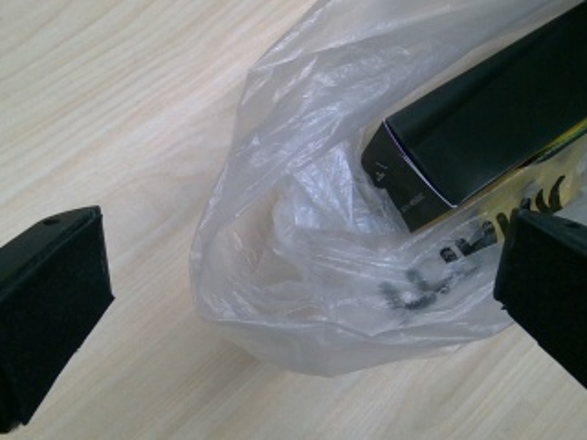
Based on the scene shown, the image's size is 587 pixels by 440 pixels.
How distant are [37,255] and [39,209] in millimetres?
154

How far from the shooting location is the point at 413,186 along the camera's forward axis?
18.5cm

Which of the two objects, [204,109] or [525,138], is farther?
[204,109]

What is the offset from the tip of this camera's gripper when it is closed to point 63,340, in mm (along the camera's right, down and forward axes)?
(-49, 21, -37)

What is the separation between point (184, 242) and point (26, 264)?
5.43 inches

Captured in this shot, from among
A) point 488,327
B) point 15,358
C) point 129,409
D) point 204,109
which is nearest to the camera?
point 15,358

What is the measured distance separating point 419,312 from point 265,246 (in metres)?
0.08

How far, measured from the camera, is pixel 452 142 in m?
0.18

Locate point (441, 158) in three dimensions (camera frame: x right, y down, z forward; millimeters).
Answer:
(65, -27, 180)

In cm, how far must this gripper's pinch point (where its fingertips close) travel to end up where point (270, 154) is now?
10.8

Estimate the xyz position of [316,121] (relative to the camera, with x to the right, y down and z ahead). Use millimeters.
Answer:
(12, -54, 220)

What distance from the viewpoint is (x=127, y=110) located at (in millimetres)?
217

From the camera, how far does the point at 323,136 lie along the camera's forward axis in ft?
0.71

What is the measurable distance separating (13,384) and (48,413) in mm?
145

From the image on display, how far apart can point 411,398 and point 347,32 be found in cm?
21.0

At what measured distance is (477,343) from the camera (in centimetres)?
21.0

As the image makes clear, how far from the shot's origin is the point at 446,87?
19.3cm

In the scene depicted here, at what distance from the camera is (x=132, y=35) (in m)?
0.23

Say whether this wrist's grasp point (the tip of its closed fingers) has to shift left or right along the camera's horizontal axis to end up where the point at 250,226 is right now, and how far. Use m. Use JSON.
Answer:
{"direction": "left", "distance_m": 0.027}

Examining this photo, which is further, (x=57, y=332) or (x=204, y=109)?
(x=204, y=109)

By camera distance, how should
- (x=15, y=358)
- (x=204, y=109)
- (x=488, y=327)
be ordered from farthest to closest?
(x=204, y=109) → (x=488, y=327) → (x=15, y=358)

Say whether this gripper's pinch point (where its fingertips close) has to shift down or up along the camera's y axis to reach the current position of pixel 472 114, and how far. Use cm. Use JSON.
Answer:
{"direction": "up", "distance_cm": 5.1}

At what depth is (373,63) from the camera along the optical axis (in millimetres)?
237

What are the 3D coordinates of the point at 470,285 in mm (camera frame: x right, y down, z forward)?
(87, 32, 201)

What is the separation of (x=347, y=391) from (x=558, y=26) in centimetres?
21.3

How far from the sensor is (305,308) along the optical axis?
0.628 feet

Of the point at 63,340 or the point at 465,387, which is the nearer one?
the point at 63,340
